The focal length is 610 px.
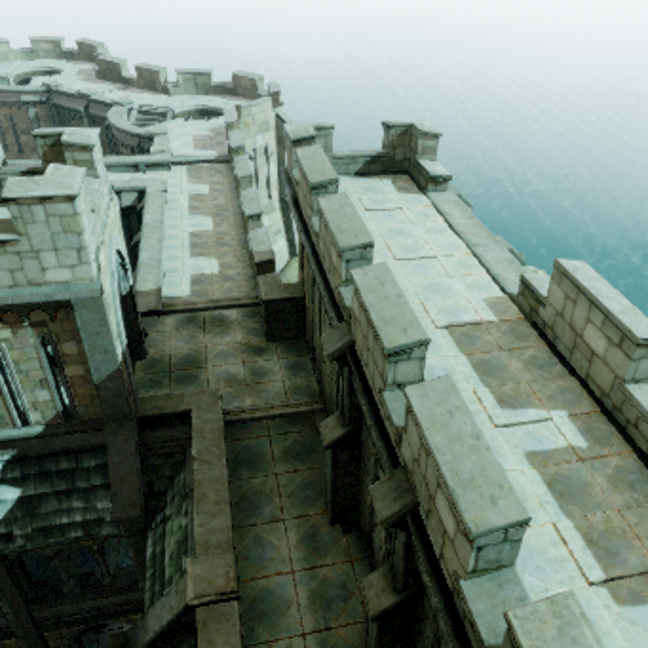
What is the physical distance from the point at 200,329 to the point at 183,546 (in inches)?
292

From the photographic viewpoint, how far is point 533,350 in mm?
10258

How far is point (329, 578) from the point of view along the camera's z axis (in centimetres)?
1187

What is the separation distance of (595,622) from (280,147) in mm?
34642

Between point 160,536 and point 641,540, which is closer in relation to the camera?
point 641,540

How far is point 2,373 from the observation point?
13.7 metres

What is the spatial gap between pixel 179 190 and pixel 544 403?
2308 centimetres

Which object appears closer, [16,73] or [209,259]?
[209,259]

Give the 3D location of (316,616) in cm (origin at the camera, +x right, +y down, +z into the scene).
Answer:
(-11, 548, 1122)

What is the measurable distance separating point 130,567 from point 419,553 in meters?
11.7

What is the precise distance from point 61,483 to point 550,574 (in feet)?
39.3

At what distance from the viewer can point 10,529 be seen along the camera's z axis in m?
14.5

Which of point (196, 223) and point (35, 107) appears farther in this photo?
point (35, 107)

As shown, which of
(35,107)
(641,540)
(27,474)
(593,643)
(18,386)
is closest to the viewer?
(593,643)

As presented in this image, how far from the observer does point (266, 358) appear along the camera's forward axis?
1770cm

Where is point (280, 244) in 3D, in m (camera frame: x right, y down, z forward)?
(-2.69, -5.11, 39.99)

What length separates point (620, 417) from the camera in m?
8.62

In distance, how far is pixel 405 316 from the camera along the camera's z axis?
28.2 feet

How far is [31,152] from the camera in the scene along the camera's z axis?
43.7 metres

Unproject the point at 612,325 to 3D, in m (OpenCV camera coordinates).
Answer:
(4.25, 0.04, 8.61)

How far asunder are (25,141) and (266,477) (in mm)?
38229

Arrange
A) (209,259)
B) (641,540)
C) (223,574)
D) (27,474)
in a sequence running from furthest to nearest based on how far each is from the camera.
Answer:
(209,259) > (27,474) > (223,574) > (641,540)

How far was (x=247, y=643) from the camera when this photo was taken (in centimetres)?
1084
